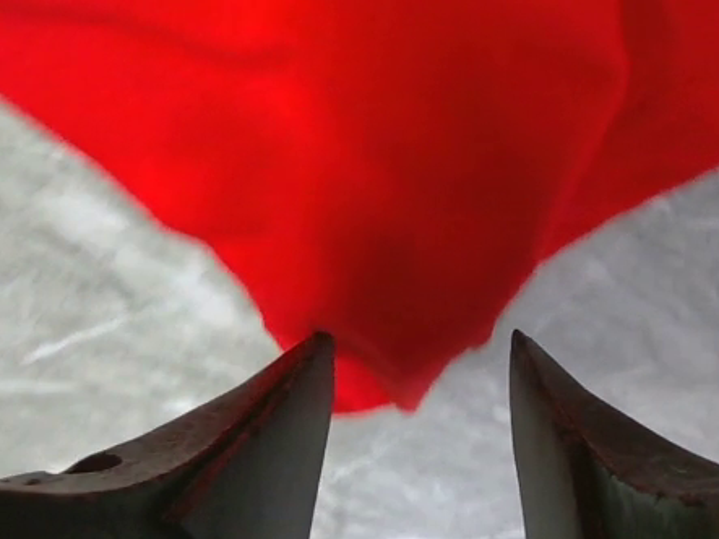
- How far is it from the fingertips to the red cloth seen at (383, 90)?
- about 0.063 m
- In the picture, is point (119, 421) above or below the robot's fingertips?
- below
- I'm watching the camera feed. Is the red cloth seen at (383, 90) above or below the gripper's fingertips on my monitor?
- above
